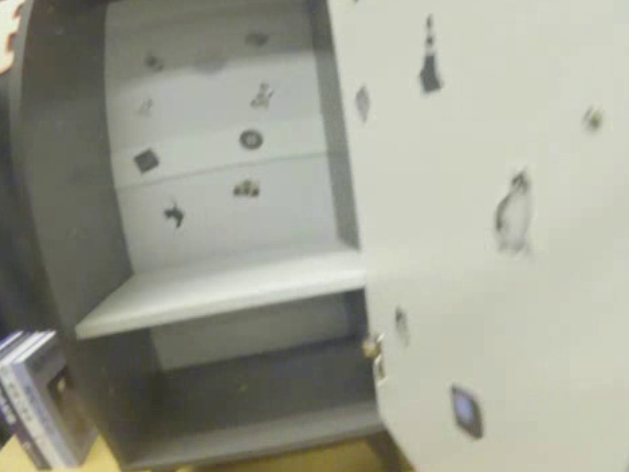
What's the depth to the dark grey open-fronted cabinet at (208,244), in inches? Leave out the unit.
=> 28.1
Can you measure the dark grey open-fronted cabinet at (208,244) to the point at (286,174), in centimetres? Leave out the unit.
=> 18.0
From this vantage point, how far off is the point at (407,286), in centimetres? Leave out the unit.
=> 35.4
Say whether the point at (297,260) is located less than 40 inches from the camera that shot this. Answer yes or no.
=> yes
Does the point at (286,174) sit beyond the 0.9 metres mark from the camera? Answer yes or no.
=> no
